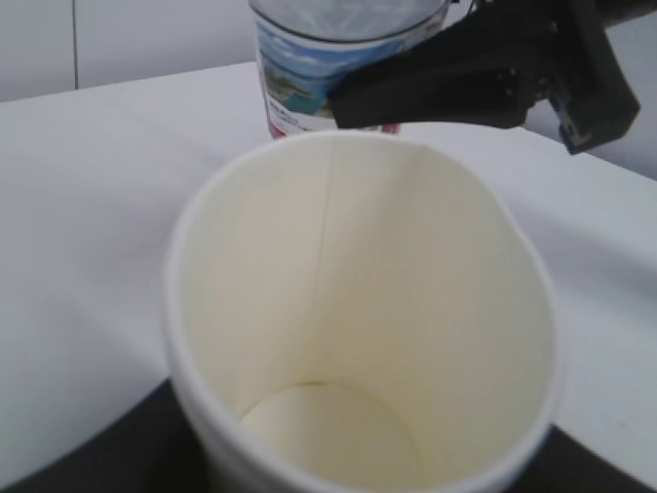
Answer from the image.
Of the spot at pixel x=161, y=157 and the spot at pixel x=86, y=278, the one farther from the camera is the spot at pixel x=161, y=157.
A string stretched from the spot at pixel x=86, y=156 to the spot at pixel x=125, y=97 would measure 4.5 inches.
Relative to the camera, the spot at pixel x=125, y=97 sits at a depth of 16.4 inches.
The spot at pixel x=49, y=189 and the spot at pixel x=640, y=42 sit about 23.8 inches from each other.
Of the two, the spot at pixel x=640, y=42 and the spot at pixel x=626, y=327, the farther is the spot at pixel x=640, y=42.
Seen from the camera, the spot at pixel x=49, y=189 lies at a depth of 11.1 inches.
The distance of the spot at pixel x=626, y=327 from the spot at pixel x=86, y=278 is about 11.7 inches.
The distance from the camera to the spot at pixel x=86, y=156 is 12.7 inches.
